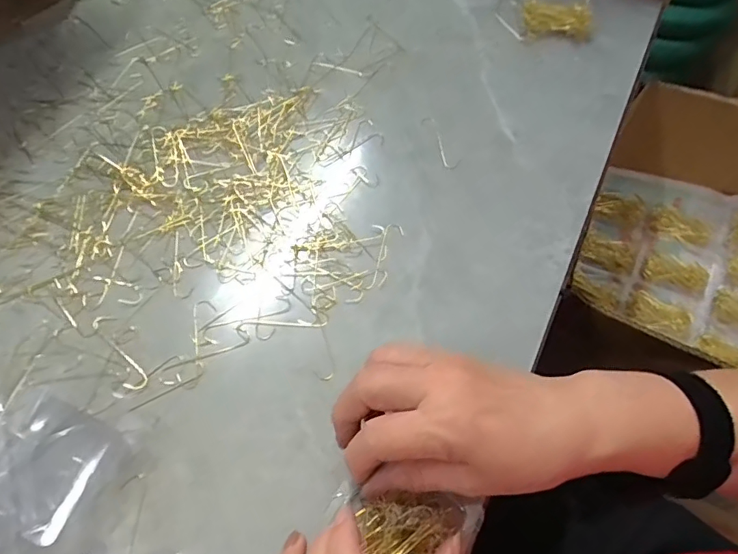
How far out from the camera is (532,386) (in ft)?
0.902

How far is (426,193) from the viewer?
0.422 m

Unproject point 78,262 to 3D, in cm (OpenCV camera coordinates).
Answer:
(-21.4, -1.0, 38.1)

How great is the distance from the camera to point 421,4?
0.566 metres

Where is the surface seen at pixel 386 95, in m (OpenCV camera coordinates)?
(0.016, -0.169, 0.481)

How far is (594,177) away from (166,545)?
1.318 ft

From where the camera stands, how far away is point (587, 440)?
25.7 centimetres

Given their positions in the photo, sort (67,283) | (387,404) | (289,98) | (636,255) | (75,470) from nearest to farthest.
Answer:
(387,404), (75,470), (67,283), (289,98), (636,255)

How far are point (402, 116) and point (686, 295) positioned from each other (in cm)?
44.2

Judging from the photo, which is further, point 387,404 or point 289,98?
point 289,98

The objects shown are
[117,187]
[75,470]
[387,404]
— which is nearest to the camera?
[387,404]

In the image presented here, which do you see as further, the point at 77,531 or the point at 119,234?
the point at 119,234

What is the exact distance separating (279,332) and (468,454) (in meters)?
0.161

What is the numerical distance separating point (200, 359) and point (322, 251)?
0.381 ft

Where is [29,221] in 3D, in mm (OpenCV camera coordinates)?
(-261, -42, 397)

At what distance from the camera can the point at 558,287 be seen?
1.239 ft

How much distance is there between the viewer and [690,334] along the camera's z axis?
608mm

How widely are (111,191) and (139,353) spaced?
147 mm

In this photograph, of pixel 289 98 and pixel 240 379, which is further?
pixel 289 98

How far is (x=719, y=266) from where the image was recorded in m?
0.655

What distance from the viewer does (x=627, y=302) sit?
25.16 inches

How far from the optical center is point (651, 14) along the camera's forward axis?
56.4cm

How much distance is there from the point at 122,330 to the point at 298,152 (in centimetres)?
20.1
